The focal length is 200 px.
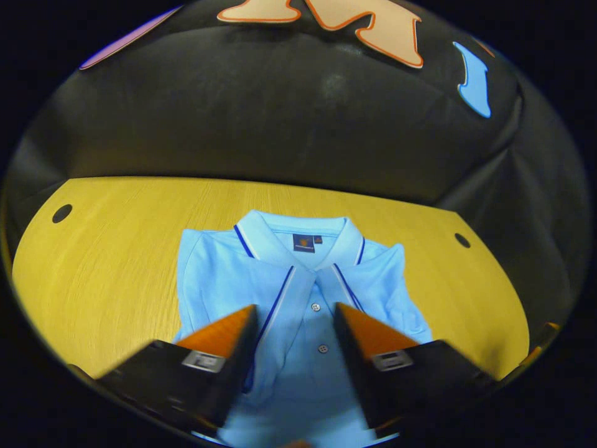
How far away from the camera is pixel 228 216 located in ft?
0.81

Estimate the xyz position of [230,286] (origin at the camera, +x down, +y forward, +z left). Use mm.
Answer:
(63, 163, 61)

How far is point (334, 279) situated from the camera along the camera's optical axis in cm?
17.7

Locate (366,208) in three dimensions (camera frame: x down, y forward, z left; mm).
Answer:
(-30, 326, -117)

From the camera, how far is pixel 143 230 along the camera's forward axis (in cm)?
18.7

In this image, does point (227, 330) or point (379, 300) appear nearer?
point (227, 330)

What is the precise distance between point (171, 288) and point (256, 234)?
11.1 centimetres

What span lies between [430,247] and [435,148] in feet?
0.70

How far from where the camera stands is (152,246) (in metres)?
0.18

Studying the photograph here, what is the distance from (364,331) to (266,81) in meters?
0.32

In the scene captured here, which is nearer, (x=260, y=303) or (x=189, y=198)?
(x=260, y=303)

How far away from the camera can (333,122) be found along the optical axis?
249mm

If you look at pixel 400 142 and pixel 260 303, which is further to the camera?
pixel 400 142

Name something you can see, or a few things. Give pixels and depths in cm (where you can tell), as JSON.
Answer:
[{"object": "table", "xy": [103, 261]}, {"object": "sleeve", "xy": [198, 278], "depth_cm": 15.3}, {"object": "shirt", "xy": [296, 280], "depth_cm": 17.0}]

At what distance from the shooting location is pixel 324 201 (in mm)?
317

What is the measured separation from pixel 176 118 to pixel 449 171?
1.757ft

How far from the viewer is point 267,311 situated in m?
0.15

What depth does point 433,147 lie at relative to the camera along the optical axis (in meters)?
0.28
